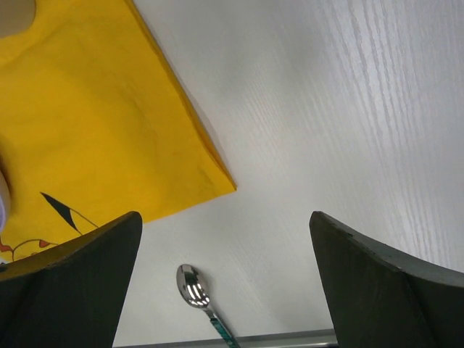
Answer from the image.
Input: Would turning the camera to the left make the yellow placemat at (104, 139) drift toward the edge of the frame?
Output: no
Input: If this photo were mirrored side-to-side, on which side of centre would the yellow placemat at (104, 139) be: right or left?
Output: right
